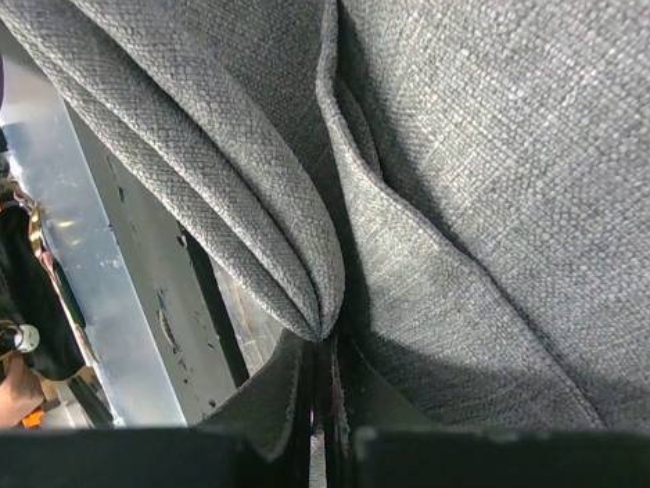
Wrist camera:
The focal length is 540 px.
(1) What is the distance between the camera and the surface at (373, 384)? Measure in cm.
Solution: about 9.6 cm
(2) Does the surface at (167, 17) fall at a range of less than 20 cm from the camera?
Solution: yes
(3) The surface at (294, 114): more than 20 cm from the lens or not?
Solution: no
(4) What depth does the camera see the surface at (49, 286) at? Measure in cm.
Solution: about 100.6 cm
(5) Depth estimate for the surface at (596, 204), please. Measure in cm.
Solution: about 7.5 cm
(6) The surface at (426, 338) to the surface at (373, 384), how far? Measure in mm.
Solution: about 16 mm
